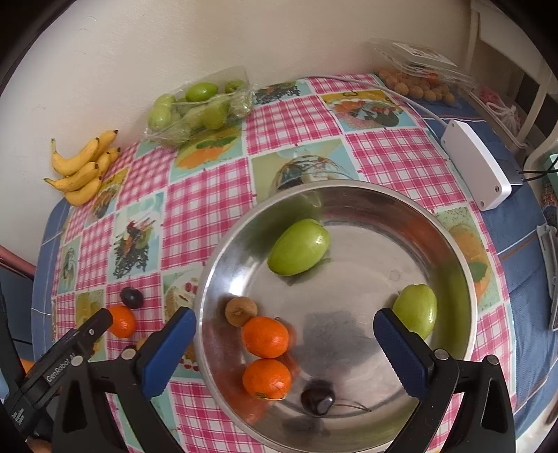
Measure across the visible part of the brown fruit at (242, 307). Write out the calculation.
True size ≈ 2.8 cm
Edge pixels: (226, 321), (253, 300)
Size in the image = √((253 - 226)² + (321 - 300)²) = 34 px
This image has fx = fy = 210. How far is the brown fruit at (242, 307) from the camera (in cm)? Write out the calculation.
Distance from the camera = focal length × true size / size in the image = 210 × 2.8 / 34 = 17.3 cm
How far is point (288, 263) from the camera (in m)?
0.169
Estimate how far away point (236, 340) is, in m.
0.174
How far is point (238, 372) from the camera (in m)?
0.158
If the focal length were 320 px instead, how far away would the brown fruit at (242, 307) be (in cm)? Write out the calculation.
Distance from the camera = focal length × true size / size in the image = 320 × 2.8 / 34 = 26.4 cm
